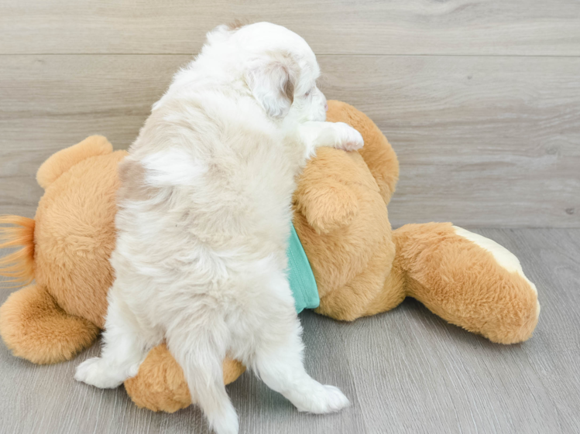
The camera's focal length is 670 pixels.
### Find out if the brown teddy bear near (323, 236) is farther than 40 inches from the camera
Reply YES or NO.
NO

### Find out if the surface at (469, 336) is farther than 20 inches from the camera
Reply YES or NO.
YES

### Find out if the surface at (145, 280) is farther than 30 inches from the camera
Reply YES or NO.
NO

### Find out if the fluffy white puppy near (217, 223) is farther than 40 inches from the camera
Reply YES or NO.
NO

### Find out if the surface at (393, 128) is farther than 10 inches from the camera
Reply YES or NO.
YES

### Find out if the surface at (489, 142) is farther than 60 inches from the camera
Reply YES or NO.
NO

